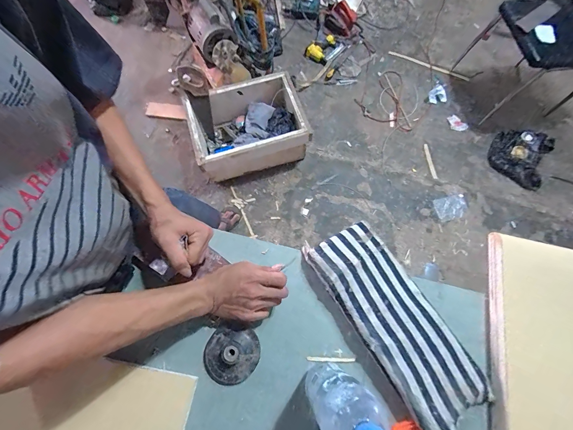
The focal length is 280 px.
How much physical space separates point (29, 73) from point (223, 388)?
17.50 inches

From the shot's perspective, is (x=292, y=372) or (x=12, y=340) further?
(x=292, y=372)

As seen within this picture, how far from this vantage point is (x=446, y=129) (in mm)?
1618

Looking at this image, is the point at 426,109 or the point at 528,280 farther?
the point at 426,109

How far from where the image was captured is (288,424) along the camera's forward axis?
42.3cm

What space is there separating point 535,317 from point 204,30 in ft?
4.677

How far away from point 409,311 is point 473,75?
76.11 inches

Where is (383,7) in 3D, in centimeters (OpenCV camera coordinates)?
(67.1, -142.6, 193.6)

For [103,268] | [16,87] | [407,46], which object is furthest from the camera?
[407,46]

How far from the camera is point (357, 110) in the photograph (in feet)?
5.404

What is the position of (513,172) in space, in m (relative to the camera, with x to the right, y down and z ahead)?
(1.215, -0.225, 1.502)

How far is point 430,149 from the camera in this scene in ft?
5.138

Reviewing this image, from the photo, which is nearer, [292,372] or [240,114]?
[292,372]

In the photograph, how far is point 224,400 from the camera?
1.401ft

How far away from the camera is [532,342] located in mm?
547

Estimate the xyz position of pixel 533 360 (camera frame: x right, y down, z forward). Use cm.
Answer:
(48.2, 28.3, 54.8)

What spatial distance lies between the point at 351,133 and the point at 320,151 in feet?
0.773

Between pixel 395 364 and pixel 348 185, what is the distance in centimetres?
112.2

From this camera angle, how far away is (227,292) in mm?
412

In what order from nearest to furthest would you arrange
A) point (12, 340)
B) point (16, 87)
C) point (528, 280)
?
point (16, 87) → point (12, 340) → point (528, 280)

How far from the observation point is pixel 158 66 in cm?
173.2

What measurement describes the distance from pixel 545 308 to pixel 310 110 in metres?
1.443

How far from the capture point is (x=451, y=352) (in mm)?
430
